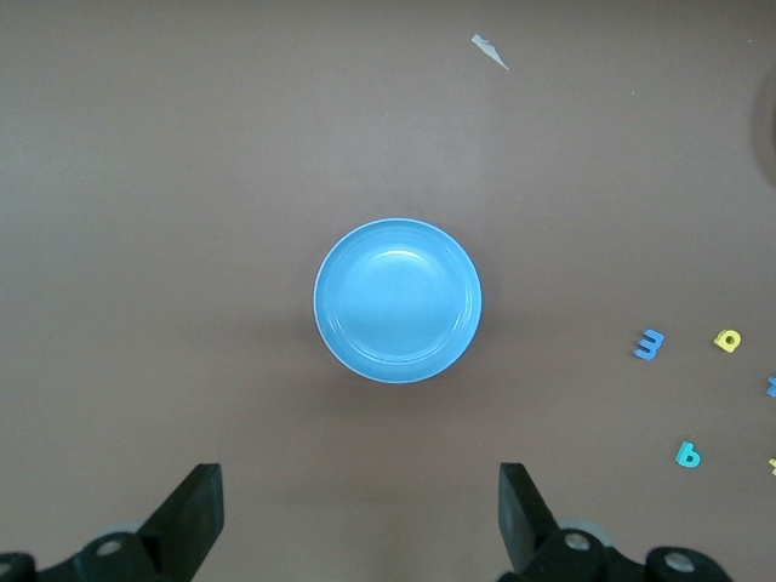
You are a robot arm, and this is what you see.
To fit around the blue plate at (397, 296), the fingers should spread 20 centimetres.
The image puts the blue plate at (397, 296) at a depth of 57 centimetres.
